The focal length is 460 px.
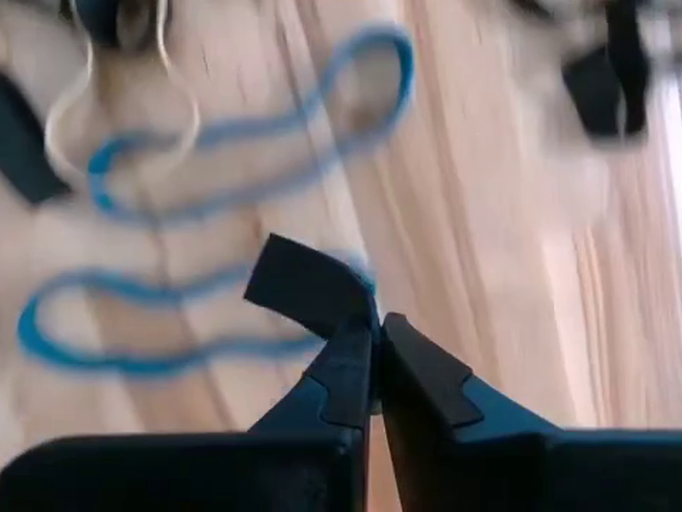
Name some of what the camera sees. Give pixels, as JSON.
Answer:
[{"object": "short black band", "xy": [304, 285]}]

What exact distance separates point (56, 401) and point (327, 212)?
6.18 inches

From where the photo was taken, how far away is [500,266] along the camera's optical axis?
0.236 m

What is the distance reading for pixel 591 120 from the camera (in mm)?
225

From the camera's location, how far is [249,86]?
0.205 m

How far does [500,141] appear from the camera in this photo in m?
0.226

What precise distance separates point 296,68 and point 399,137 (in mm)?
57

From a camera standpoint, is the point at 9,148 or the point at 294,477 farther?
the point at 9,148

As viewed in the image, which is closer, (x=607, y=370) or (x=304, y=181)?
(x=304, y=181)

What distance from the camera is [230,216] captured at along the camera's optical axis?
0.213 metres

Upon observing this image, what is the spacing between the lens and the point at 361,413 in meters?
0.062

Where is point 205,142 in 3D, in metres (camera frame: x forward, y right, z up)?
(0.206, -0.061, 0.051)

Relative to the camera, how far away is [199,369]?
222mm

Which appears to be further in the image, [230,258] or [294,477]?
[230,258]

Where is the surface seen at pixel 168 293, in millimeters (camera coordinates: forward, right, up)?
(214, -81, -18)

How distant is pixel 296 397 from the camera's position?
66 millimetres

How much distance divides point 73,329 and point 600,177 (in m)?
0.268

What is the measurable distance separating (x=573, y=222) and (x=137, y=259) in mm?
216
